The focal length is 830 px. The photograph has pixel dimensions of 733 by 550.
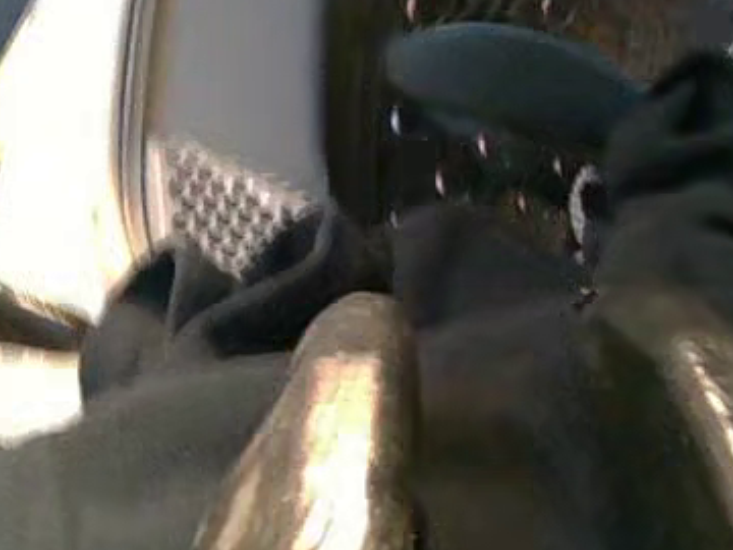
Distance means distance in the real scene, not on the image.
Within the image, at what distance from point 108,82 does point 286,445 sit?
10.65 inches

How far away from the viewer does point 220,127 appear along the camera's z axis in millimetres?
299

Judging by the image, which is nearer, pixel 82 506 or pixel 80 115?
pixel 82 506

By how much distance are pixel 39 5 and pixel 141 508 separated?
27.8 centimetres

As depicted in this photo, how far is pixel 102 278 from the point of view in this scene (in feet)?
0.96

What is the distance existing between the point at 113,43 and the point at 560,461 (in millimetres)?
265

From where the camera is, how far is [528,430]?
0.10 meters

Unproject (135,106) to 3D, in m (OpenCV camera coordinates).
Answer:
(-0.077, -0.056, 0.281)

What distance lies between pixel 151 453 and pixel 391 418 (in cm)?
4.7

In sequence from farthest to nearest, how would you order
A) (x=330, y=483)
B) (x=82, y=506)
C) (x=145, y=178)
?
(x=145, y=178) → (x=82, y=506) → (x=330, y=483)

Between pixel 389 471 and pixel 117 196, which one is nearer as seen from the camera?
pixel 389 471

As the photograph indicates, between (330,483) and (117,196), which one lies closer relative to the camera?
(330,483)

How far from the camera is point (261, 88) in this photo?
12.38 inches

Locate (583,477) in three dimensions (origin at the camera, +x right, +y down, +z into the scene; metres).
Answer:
(0.024, 0.023, 0.092)

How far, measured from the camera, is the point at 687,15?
55.7cm

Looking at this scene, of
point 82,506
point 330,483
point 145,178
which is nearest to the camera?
point 330,483

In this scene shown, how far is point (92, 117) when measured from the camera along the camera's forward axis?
0.31 meters

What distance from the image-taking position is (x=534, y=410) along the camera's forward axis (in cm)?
10.0

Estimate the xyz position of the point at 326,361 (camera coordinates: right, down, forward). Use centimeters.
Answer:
(-0.4, 0.8, 7.7)

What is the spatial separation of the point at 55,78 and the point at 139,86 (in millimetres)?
59

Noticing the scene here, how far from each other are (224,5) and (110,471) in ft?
0.77

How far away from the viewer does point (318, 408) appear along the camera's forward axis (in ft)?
0.23

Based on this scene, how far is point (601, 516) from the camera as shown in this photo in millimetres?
88
